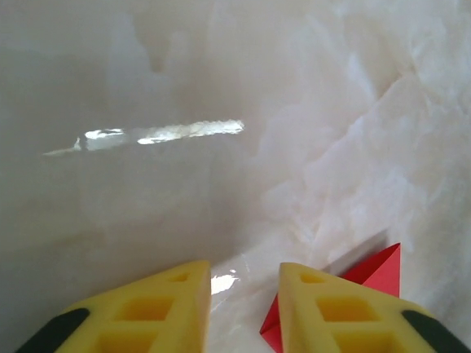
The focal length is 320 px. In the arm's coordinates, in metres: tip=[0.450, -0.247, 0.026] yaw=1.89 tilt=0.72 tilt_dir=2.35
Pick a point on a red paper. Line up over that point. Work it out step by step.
Red paper: at (377, 271)
Going straight down, the gripper lands at: (229, 266)
Offset right in the picture ≈ 0.068 m
Offset up in the picture ≈ -0.019 m
Picture right, in the arm's axes = (cos(yaw), sin(yaw)) = (cos(1.89), sin(1.89)) = (-0.314, 0.949)
Picture up, in the arm's axes = (-sin(yaw), cos(yaw)) = (-0.949, -0.314)
Move = offset right * picture right + offset up * picture up = 0.068 * (-0.314, 0.949) + (-0.019) * (-0.949, -0.314) = (-0.003, 0.070) m
Goal = tip + move = (0.450, -0.247) + (-0.003, 0.070) = (0.447, -0.177) m
Distance to move = sqrt((-0.003)^2 + 0.070^2) = 0.070 m
Lined up already (within 0.02 m)? 0.070 >= 0.02, so no
